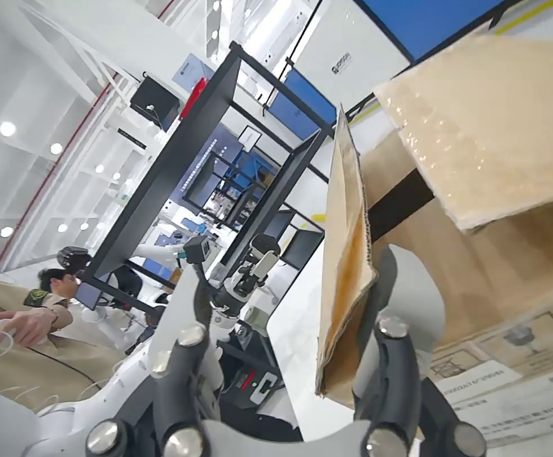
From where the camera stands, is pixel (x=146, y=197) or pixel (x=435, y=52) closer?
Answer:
pixel (x=146, y=197)
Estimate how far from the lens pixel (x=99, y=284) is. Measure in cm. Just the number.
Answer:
73.4
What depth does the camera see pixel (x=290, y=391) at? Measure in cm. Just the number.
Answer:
45.3
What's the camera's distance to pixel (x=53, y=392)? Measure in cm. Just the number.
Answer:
63.9
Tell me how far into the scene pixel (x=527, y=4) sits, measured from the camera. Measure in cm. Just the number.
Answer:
168.6
